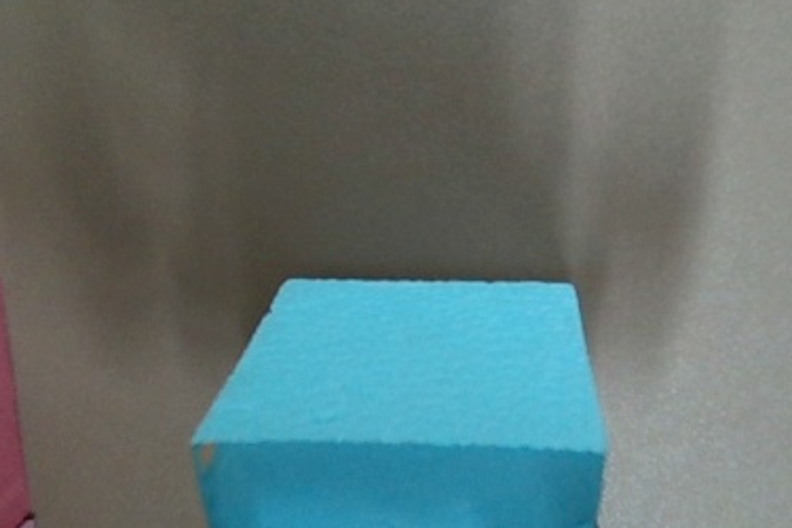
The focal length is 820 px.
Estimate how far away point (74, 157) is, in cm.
16.8
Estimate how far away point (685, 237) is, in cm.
16.6
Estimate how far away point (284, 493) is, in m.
0.12
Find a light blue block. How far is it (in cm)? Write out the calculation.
Pixel: (400, 444)
Edges: (208, 518), (594, 518)
Size in the image = 594 - 208 = 386 px
True size: about 5.6 cm
Depth = focal length * true size / size in the image = 820 * 5.6 / 386 = 11.9 cm
